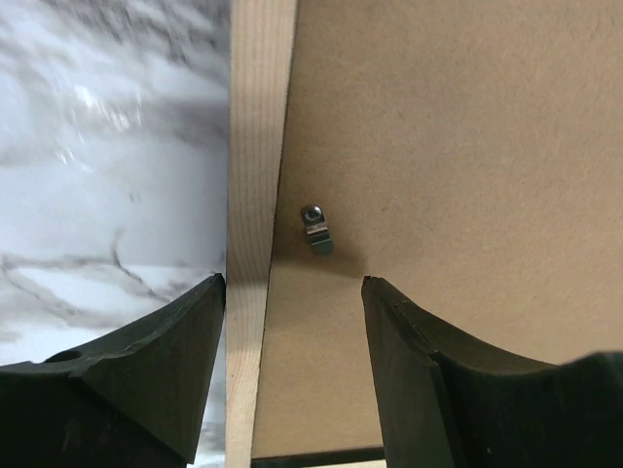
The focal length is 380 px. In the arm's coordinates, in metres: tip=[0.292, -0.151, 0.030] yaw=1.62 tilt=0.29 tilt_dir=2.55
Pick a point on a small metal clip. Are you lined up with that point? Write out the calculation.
Small metal clip: pixel (315, 231)
Going straight down, the gripper lands at: (294, 270)
Offset right in the image: about 0.009 m
Offset up in the image: about 0.020 m
Image right, in the arm's axes = (cos(yaw), sin(yaw)) = (cos(1.62), sin(1.62)) = (-0.049, 0.999)
Image up, in the arm's axes = (-sin(yaw), cos(yaw)) = (-0.999, -0.049)
Move = offset right * image right + offset up * image up = 0.009 * (-0.049, 0.999) + 0.020 * (-0.999, -0.049) = (-0.020, 0.008) m
New position = tip + move = (0.292, -0.151) + (-0.020, 0.008) = (0.272, -0.143) m
Distance to move = sqrt((-0.020)^2 + 0.008^2) = 0.022 m
Lined up (within 0.02 m)? 0.022 >= 0.02, so no
